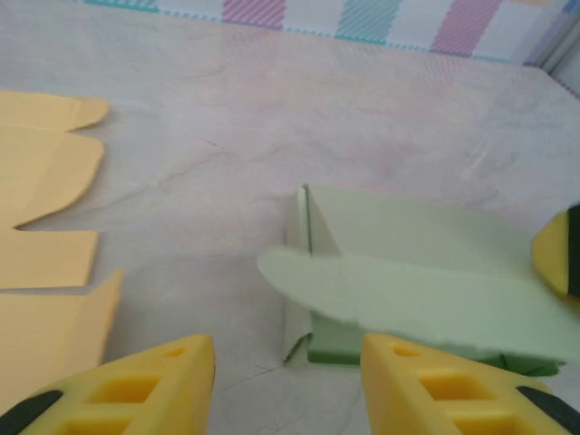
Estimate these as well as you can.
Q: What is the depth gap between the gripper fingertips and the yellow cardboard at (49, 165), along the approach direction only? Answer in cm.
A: about 17.4 centimetres
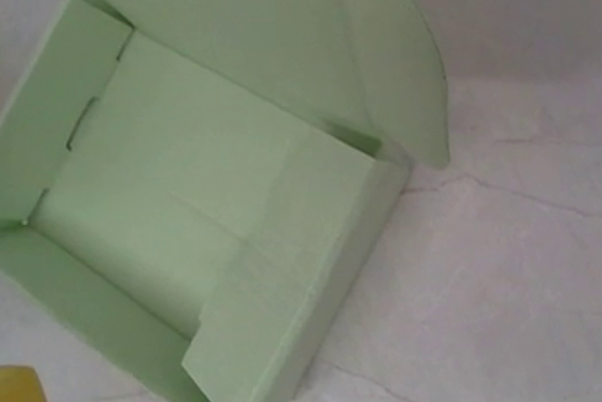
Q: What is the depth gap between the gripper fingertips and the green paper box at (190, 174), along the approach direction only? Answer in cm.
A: about 18.5 centimetres
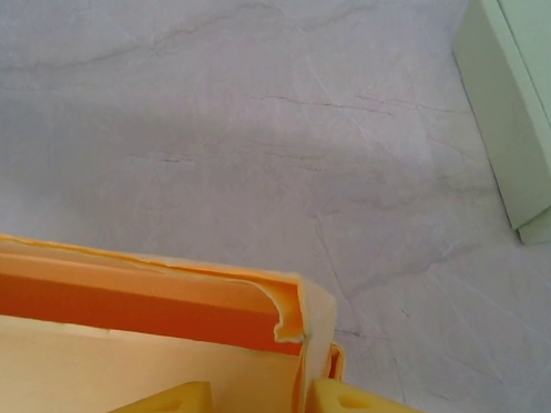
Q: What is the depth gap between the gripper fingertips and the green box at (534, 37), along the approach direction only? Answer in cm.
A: about 12.4 centimetres
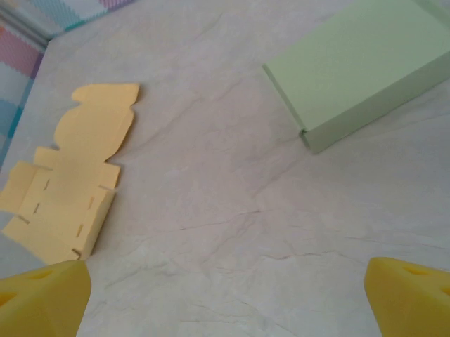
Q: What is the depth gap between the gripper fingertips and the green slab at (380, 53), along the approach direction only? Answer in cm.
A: about 19.5 centimetres
